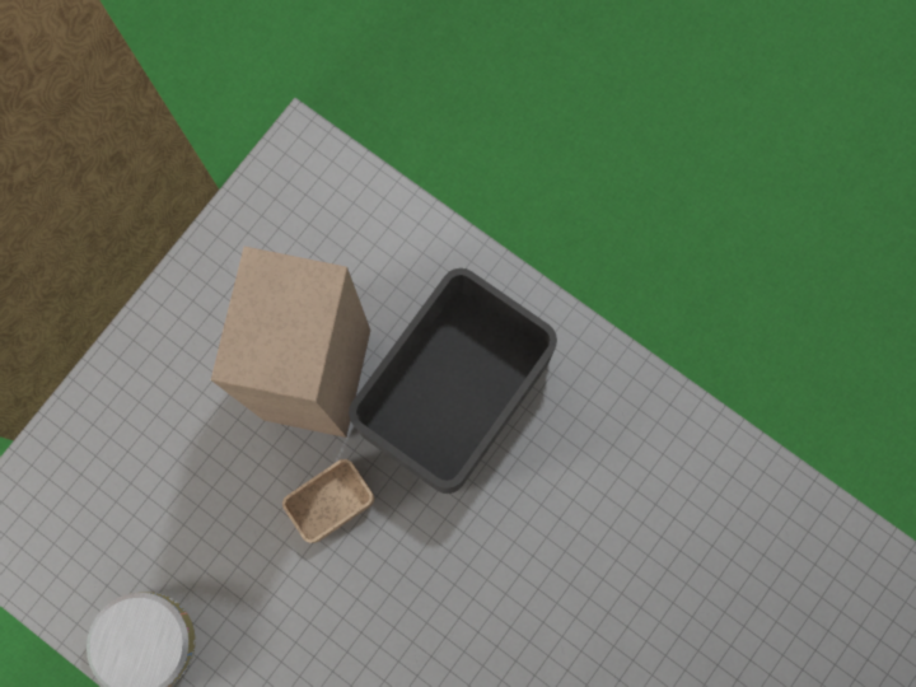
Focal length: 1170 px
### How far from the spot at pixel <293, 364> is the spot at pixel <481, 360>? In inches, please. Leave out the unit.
10

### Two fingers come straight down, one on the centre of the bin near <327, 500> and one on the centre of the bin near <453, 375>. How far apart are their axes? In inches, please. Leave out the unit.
6

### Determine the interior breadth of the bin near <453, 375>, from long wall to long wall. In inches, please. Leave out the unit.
4

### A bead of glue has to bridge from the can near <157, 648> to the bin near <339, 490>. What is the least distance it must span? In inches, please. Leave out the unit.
5

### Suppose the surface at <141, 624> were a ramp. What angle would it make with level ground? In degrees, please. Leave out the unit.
0

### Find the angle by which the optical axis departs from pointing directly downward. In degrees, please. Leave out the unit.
11

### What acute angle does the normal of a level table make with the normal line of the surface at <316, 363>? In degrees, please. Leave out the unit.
1

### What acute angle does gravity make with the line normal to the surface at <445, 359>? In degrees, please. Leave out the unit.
0

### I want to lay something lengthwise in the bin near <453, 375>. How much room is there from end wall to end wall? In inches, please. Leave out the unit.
6

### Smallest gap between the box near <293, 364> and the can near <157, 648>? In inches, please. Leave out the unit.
7

